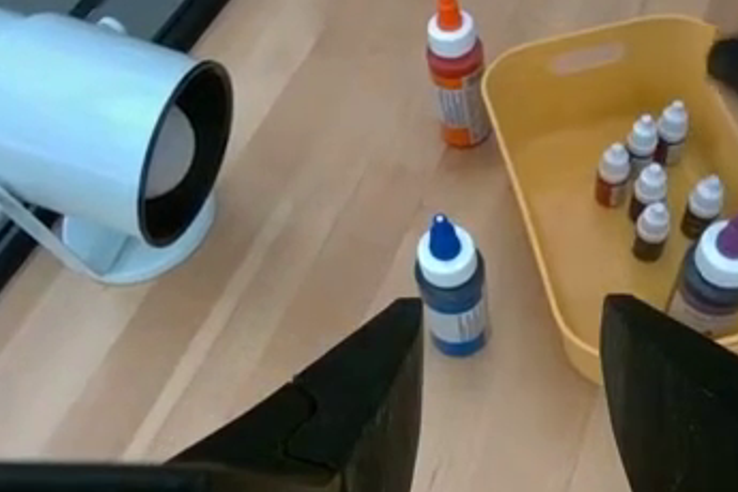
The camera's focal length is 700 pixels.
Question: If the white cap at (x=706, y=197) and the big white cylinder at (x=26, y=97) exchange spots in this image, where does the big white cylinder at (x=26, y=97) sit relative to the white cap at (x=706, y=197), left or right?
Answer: right

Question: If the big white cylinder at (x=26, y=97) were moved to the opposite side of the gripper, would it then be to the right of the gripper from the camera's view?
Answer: yes

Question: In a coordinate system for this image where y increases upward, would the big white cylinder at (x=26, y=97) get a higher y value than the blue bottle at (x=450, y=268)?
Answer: yes

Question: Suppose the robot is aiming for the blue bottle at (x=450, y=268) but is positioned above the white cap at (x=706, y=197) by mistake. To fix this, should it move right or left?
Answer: left

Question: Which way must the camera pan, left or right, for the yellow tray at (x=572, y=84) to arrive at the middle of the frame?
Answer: right

